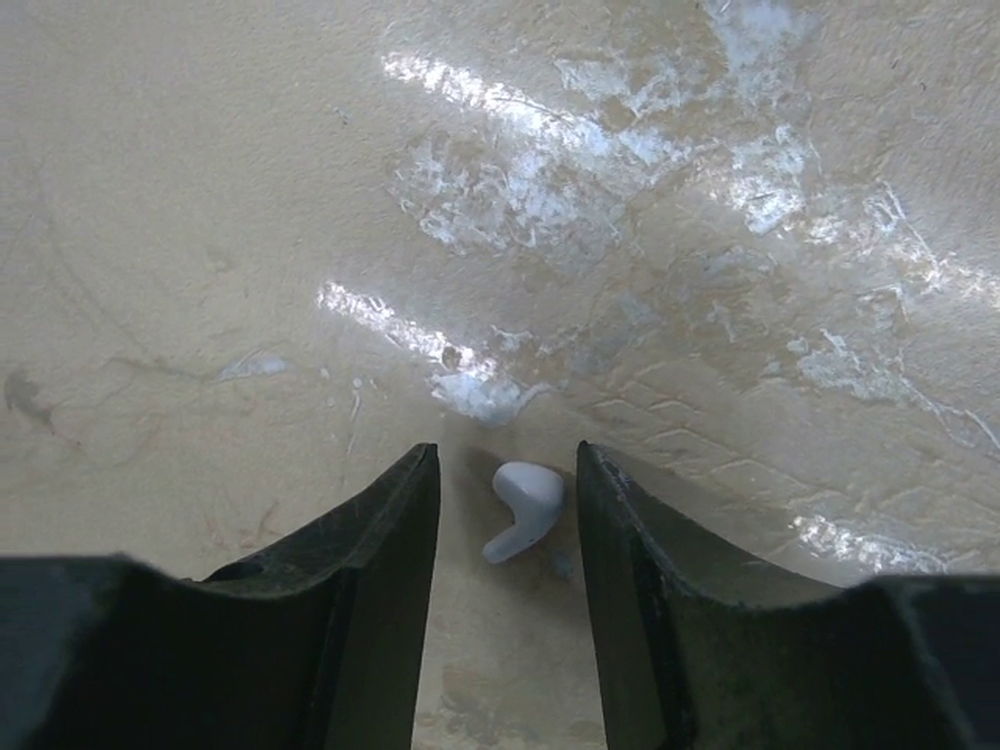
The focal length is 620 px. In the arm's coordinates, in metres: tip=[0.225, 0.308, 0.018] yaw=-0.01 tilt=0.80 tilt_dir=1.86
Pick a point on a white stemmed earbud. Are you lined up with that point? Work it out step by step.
White stemmed earbud: at (533, 491)
Going straight down, the gripper lands at: (515, 451)
Offset right in the image ≈ 0.005 m
Offset up in the image ≈ -0.009 m
Image right, in the arm's axes = (cos(yaw), sin(yaw)) = (cos(-0.01), sin(-0.01)) = (1.000, -0.010)
Image up, in the arm's axes = (-sin(yaw), cos(yaw)) = (0.010, 1.000)
Move = offset right · image right + offset up · image up = 0.005 · (1.000, -0.010) + (-0.009) · (0.010, 1.000) = (0.005, -0.009) m
Target = tip + move = (0.225, 0.308) + (0.005, -0.009) = (0.230, 0.299) m
Length of the move = √(0.005² + (-0.009)²) = 0.010 m
Lined up (within 0.02 m)? 0.010 < 0.02, so yes
